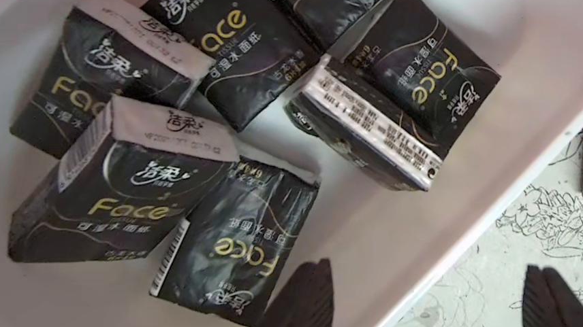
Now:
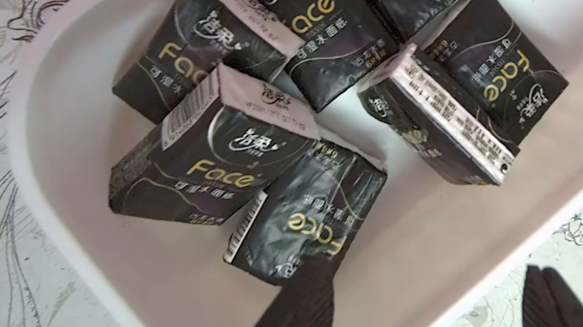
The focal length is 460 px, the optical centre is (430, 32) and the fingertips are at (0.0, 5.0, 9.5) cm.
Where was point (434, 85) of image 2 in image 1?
[351, 95]
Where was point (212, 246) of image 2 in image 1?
[138, 279]
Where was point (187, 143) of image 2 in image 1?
[84, 183]
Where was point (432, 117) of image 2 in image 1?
[351, 128]
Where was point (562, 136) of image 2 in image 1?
[494, 132]
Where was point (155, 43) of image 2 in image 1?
[47, 78]
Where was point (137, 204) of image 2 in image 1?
[40, 250]
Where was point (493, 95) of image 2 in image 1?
[422, 97]
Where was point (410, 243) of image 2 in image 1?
[347, 254]
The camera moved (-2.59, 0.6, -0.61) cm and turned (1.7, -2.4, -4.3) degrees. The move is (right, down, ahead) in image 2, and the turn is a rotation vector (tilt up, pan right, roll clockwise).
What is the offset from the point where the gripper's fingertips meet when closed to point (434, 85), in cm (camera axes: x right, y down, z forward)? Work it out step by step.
In image 1: (351, 95)
Lens distortion: small
With the camera's turn undone = (351, 95) rotated by (-1.7, 2.4, 4.3) degrees = (365, 103)
Parallax in x = 365 − 434 = -69 px
Pixels from centre = 365 − 430 = -65 px
Depth = (focal length × move right − pixels from centre × move ahead) / parallax = (460 × (-2.59) − (-65) × (-0.61)) / (-69) = (-1191.4 − 39.65) / (-69) = -1231.05 / (-69) = 17.8 cm
Right of the camera ≈ 0.1 cm
Down from the camera ≈ 1.9 cm
Offset = (right, down, depth) − fingertips = (0.1, 1.9, 17.8) − (0.0, 5.0, 9.5) = (0.1, -3.1, 8.3) cm
Between the fingers? no
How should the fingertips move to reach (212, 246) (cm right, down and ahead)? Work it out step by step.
In image 1: (138, 279)
Lens distortion: small
With the camera's turn undone = (138, 279) rotated by (-1.7, 2.4, 4.3) degrees = (142, 268)
Parallax in x = 142 − 212 = -70 px
Pixels from centre = 142 − 430 = -288 px
Depth = (focal length × move right − pixels from centre × move ahead) / parallax = (460 × (-2.59) − (-288) × (-0.61)) / (-70) = (-1191.4 − 175.68) / (-70) = -1367.08 / (-70) = 19.5 cm
Right of the camera ≈ -9.3 cm
Down from the camera ≈ 8.6 cm
Offset = (right, down, depth) − fingertips = (-9.3, 8.6, 19.5) − (0.0, 5.0, 9.5) = (-9.3, 3.6, 10.0) cm
Between the fingers? no
